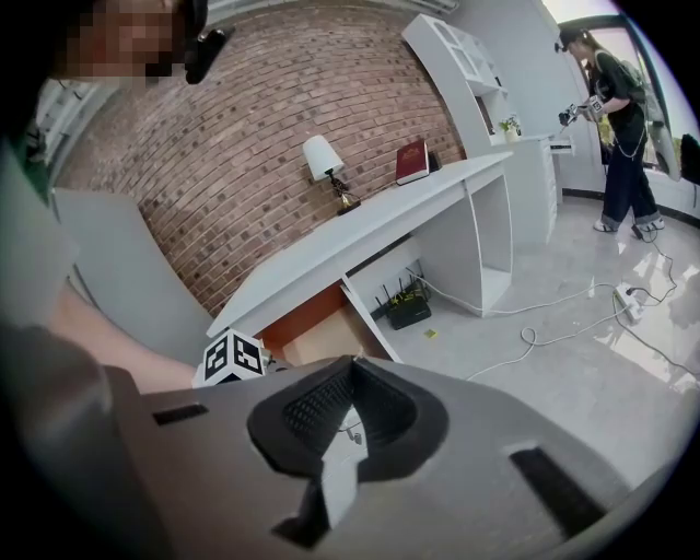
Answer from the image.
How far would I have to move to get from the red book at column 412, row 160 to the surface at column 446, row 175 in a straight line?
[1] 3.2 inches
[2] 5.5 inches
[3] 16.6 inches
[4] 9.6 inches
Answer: [4] 9.6 inches
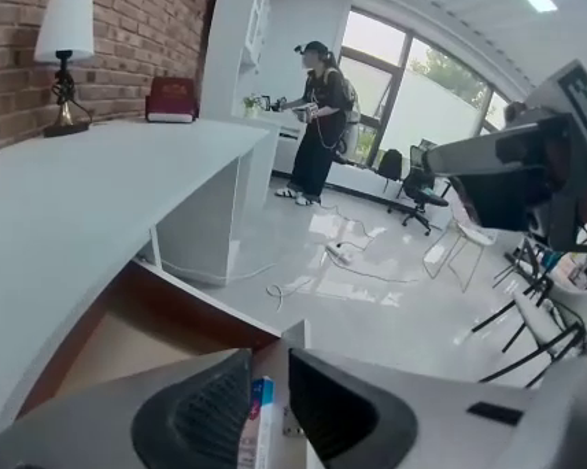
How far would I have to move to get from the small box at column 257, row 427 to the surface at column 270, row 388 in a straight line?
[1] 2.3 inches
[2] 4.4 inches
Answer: [1] 2.3 inches
